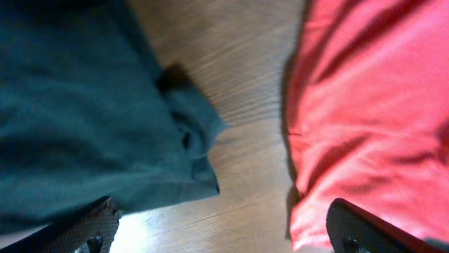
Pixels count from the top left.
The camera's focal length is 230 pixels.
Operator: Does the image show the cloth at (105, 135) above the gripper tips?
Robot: Yes.
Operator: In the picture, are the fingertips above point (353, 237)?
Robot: Yes.
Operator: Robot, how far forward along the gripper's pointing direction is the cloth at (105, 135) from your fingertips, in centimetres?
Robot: 8.6 cm.
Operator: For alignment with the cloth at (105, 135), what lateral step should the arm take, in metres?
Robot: 0.092 m left.
